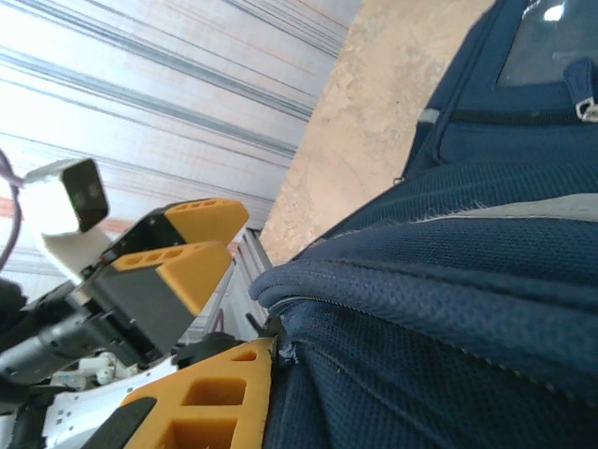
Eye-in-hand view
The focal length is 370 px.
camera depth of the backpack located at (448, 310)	2.1in.
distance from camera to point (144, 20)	19.8in.
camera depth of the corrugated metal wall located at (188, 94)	22.6in.
